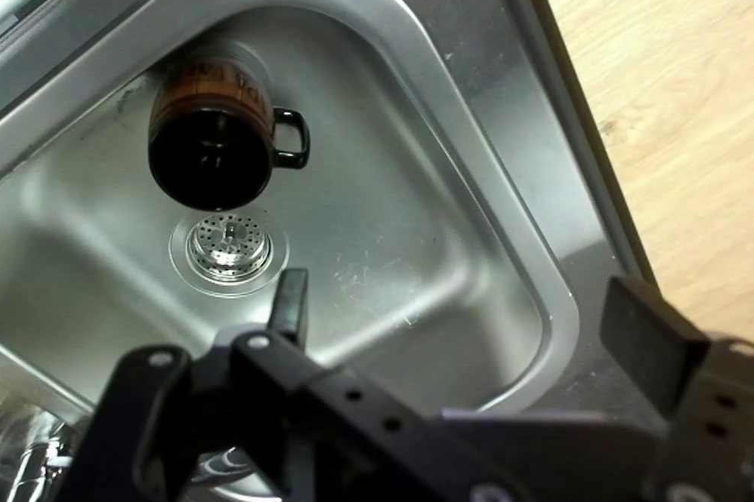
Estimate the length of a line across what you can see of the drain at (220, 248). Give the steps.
True size ≈ 8.5 cm
Endpoints: (187, 248), (270, 248)
Size in pixels = 270 - 187 = 83 px
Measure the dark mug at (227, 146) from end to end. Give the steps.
True size ≈ 10.9 cm
Endpoints: (176, 67), (258, 194)
Size in pixels = √((258 - 176)² + (194 - 67)²) = 151 px
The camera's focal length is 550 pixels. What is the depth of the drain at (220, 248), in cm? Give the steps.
Distance = focal length × true size / size in pixels = 550 × 8.5 / 83 = 56.3 cm
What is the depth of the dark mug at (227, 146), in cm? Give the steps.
Distance = focal length × true size / size in pixels = 550 × 10.9 / 151 = 39.7 cm
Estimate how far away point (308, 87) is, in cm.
48.6
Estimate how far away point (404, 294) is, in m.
0.639
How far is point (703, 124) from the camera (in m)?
0.398
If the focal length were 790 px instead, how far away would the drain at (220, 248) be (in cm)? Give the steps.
Distance = focal length × true size / size in pixels = 790 × 8.5 / 83 = 80.9 cm
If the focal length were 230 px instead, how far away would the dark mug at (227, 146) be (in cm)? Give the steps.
Distance = focal length × true size / size in pixels = 230 × 10.9 / 151 = 16.6 cm
